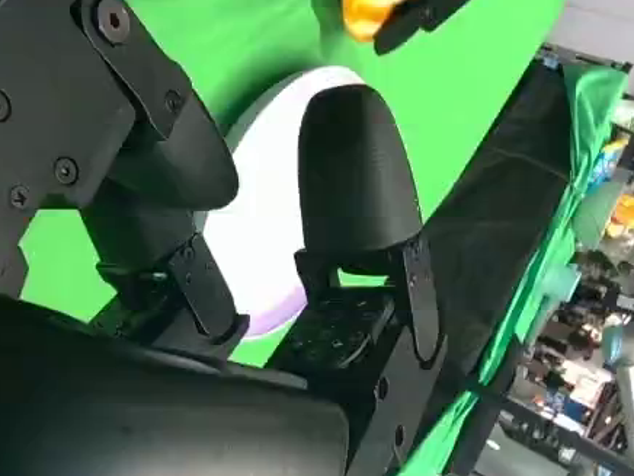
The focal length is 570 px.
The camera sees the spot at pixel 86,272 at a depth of 30.1 centimeters.
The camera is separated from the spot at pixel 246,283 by 40.6 centimeters.
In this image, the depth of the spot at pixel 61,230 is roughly 27.8 centimeters.
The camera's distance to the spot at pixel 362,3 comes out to 36.5 centimeters.
